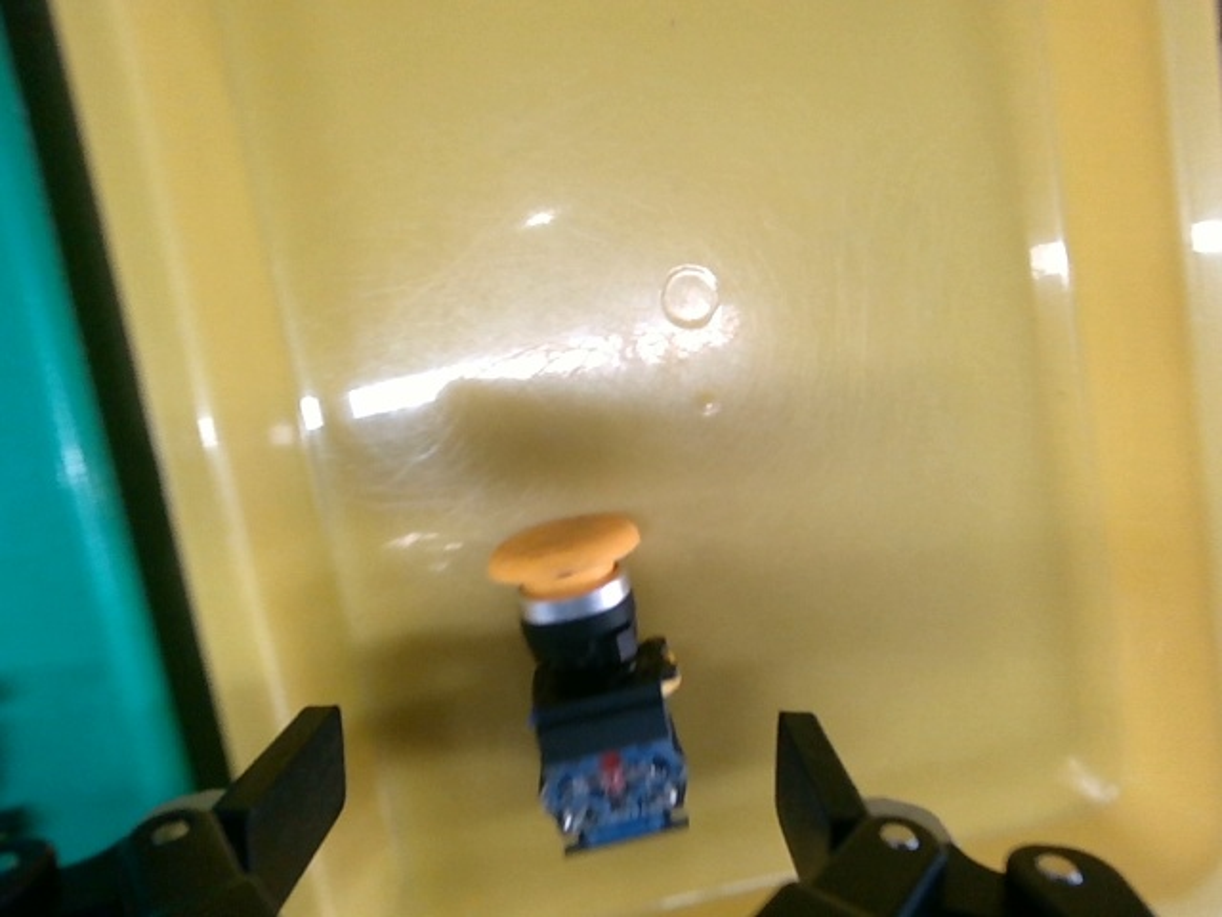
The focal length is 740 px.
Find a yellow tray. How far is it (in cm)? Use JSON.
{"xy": [905, 438], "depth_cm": 21.0}
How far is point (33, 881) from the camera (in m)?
0.096
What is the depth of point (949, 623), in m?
0.216
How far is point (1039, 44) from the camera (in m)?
0.203
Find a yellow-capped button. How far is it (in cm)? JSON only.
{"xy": [562, 558], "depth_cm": 18.9}
